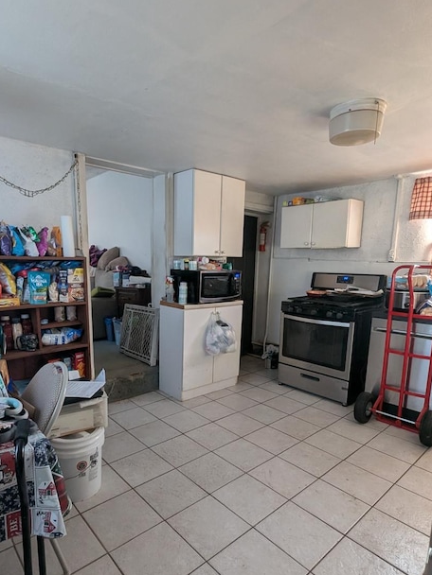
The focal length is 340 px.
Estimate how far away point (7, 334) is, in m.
2.434
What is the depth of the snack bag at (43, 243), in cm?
245.3
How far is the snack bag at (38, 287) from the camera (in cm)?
241.8
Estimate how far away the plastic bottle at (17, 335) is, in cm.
245.5
